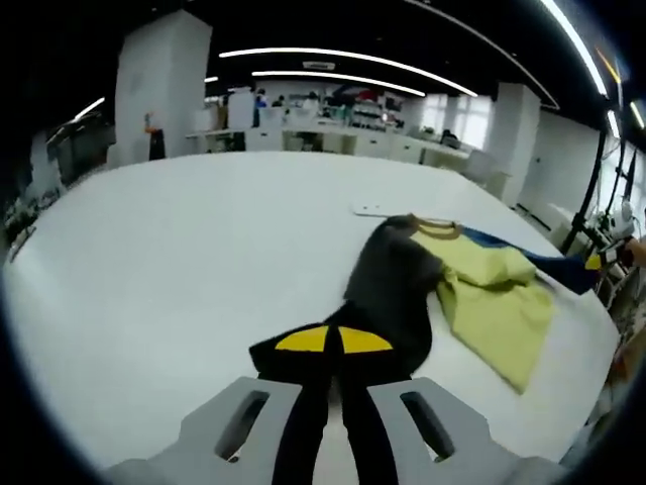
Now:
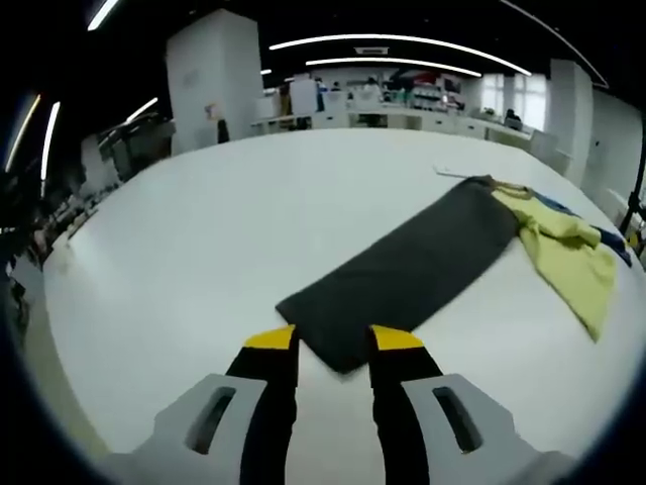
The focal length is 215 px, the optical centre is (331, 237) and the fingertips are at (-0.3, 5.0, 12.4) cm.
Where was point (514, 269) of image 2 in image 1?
[435, 326]
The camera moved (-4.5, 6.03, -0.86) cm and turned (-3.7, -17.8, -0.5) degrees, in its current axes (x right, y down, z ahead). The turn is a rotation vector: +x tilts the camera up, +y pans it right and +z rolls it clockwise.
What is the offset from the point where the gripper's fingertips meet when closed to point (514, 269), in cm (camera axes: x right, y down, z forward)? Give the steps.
Match in image 1: (435, 326)
Lens distortion: too large to triangulate
Depth by eye ≈ 17.8 cm
Right of the camera ≈ 21.1 cm
Down from the camera ≈ 3.7 cm
Offset = (right, down, depth) − fingertips = (21.1, 3.7, 17.8) − (-0.3, 5.0, 12.4) = (21.4, -1.3, 5.4) cm
Between the fingers? no
